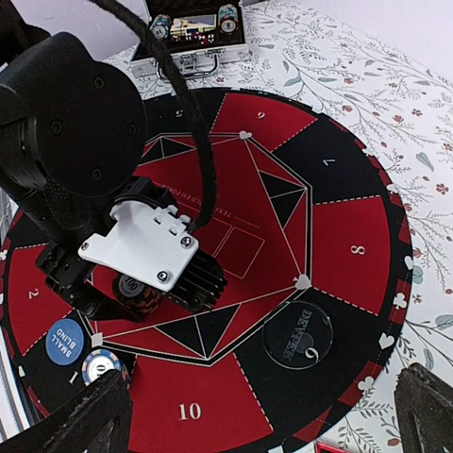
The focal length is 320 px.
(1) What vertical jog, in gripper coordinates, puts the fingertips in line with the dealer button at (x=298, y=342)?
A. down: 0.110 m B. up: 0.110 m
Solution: A. down: 0.110 m
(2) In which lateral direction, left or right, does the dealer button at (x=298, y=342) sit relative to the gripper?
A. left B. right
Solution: B. right
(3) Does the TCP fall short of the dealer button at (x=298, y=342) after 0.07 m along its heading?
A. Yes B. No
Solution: A. Yes
